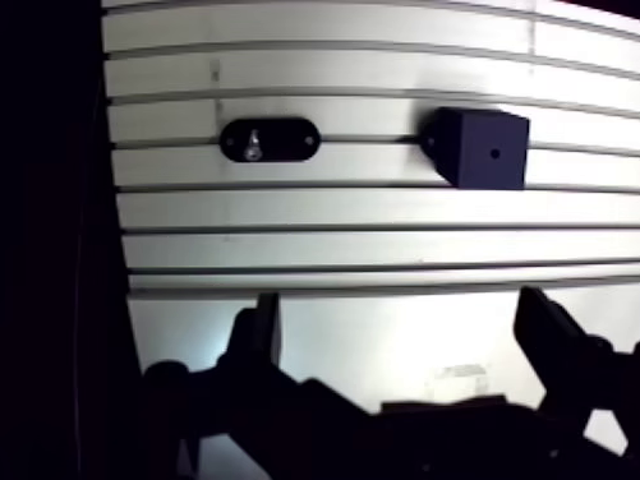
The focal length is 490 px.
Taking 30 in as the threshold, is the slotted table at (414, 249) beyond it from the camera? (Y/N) N
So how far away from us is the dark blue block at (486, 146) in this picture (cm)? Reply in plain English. Along the camera's viewing axis, the dark blue block at (486, 146) is 45.1 cm out.
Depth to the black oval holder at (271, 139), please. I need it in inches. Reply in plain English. From the viewpoint of this photo, the black oval holder at (271, 139) is 19.4 in away.
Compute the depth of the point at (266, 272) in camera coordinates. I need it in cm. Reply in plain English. The z-distance from the camera to the point at (266, 272) is 56.4 cm.
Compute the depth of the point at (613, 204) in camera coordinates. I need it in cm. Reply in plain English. From the viewpoint of this photo, the point at (613, 204) is 55.7 cm away.
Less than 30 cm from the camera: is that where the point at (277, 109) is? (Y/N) N
